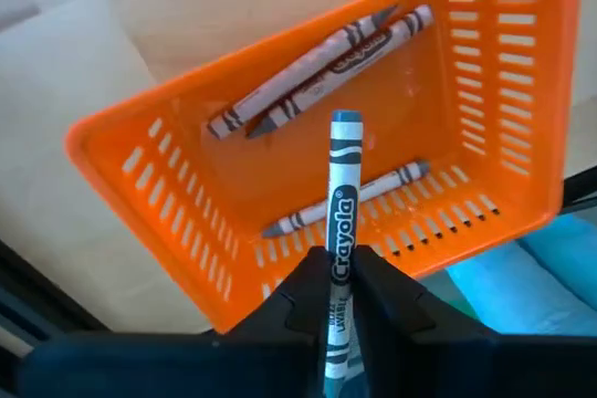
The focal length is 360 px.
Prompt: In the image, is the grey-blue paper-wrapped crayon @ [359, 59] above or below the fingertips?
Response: above

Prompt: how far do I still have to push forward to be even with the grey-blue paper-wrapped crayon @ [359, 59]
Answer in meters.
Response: 0.070 meters

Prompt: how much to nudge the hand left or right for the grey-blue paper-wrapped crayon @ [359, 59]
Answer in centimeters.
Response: 1.1 centimeters right

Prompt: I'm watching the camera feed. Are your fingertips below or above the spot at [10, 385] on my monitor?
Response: above

